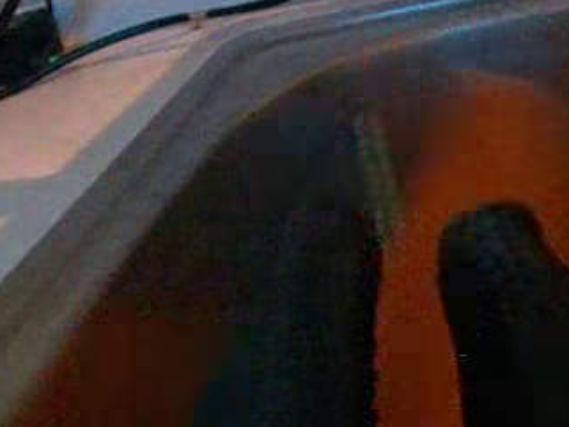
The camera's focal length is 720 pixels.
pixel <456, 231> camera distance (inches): 3.6
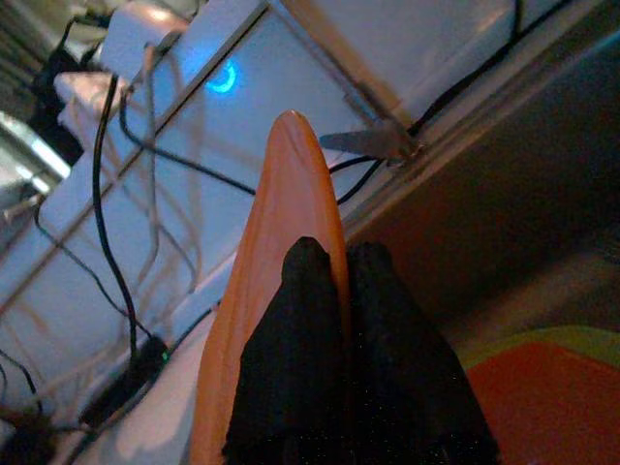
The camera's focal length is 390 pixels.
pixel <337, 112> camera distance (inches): 16.3
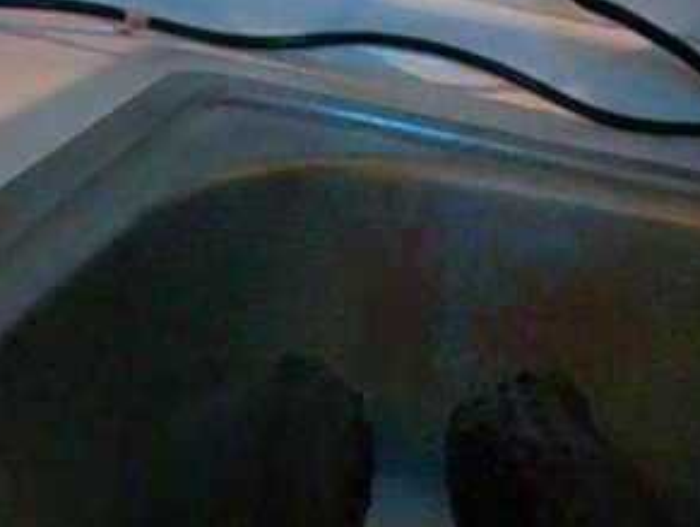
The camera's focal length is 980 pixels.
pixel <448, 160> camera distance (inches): 14.3
